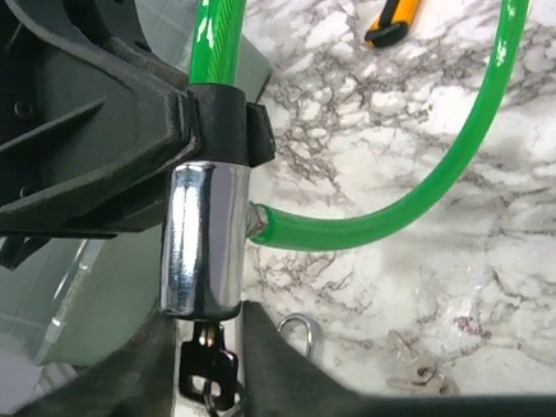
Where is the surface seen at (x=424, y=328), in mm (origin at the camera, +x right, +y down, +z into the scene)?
(97, 81, 339)

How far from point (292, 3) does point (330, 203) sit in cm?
29.8

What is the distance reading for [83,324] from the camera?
0.51 meters

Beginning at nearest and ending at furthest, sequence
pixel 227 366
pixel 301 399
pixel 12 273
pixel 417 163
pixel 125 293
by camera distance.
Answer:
pixel 301 399
pixel 227 366
pixel 417 163
pixel 12 273
pixel 125 293

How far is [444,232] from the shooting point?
1.172 feet

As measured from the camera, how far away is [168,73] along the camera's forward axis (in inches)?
5.93

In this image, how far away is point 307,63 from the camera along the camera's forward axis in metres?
0.55

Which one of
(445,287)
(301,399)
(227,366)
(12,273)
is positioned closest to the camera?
(301,399)

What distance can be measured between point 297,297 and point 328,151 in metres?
0.14

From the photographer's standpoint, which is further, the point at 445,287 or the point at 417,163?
the point at 417,163

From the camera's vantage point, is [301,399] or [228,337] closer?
[301,399]

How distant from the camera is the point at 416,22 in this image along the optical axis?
0.46 meters

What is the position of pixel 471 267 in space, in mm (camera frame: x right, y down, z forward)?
(125, 39, 334)

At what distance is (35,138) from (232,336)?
8.6 cm

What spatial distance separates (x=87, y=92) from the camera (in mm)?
144

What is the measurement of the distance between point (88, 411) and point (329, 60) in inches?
19.54

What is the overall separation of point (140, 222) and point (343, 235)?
0.07 metres

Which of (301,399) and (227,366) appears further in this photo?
(227,366)

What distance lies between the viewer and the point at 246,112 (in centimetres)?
12.9

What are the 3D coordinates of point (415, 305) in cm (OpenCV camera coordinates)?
(9.4, 6.7, 35.0)

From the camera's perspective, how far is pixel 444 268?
1.136ft

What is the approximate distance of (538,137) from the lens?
33.9 cm

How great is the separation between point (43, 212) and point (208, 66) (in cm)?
6.8
